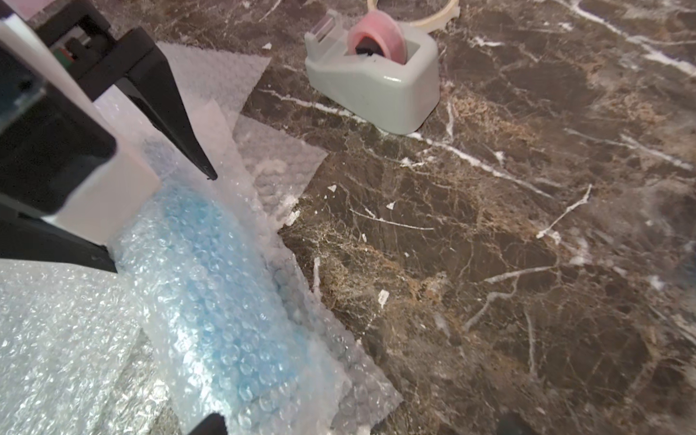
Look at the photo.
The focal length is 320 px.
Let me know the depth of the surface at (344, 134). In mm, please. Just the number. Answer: 290
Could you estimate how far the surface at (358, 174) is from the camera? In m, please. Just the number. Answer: 0.269
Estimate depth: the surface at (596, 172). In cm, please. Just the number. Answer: 22.9
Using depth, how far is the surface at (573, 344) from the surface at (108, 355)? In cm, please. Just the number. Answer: 32.0
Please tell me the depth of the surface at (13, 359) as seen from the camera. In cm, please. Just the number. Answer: 25.4
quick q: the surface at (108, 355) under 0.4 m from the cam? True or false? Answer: true
